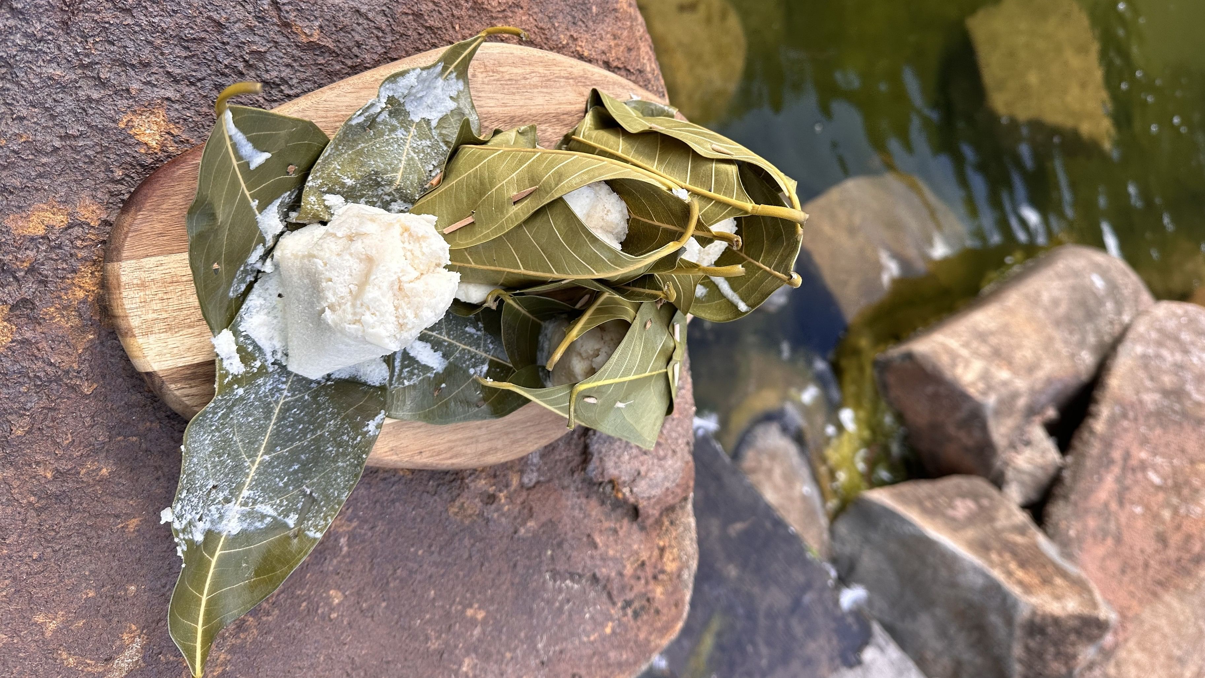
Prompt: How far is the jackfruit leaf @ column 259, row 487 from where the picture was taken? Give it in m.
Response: 0.349

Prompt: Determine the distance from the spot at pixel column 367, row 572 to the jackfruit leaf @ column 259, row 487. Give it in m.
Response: 0.111

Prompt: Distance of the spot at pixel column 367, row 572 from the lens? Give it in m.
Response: 0.439

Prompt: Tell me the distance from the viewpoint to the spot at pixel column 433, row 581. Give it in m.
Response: 0.456

